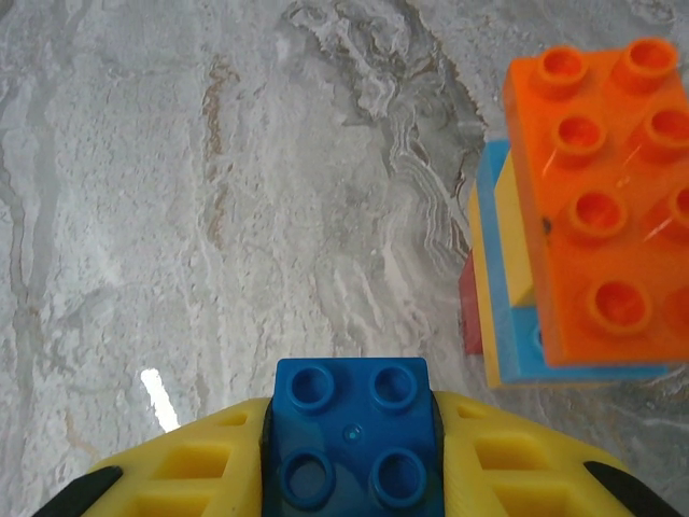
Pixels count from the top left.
Give a pixel on the dark blue four-stud brick, and its distance along the optical axis in centimeters.
column 352, row 414, 8.0 centimetres
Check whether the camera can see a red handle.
no
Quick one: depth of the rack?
I can't see the rack here.
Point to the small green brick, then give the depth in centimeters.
No small green brick in view, so I can't say.
